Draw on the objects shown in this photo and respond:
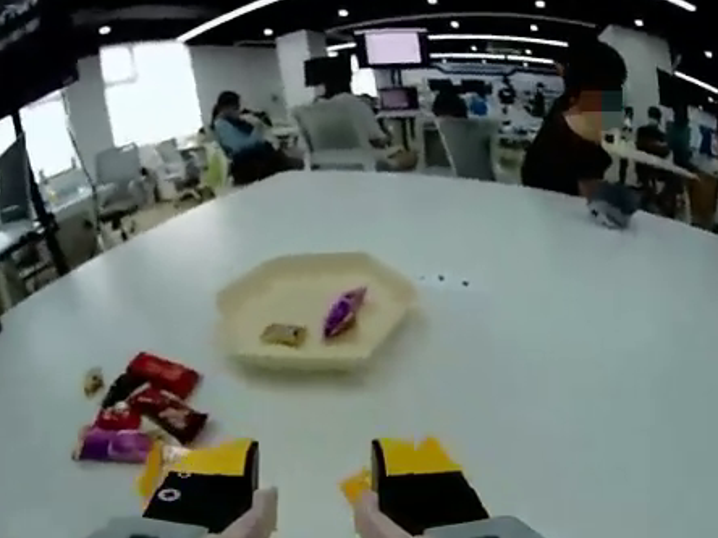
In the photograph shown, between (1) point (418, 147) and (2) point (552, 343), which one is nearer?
(2) point (552, 343)

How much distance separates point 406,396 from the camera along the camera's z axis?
10.42 inches

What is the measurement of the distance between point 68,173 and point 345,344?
4978 mm

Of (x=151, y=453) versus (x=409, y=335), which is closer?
(x=151, y=453)

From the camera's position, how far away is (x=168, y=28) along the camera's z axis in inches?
147.78

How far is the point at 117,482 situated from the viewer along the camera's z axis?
173mm

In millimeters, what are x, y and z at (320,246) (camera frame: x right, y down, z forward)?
(-60, -36, 543)

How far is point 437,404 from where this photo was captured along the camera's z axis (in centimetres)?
25.5

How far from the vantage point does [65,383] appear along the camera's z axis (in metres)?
0.26

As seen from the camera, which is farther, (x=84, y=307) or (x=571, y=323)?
(x=84, y=307)

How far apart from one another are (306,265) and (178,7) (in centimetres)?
488.9

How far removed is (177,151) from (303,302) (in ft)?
14.73

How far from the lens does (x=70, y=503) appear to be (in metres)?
0.14

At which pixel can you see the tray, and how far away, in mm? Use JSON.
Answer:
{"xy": [254, 306], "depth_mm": 387}

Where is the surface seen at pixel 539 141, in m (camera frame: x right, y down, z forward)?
(0.558, -0.387, 0.891)

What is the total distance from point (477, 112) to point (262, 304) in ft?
20.34

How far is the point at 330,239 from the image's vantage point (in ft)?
1.86

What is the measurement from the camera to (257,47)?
566.9 centimetres
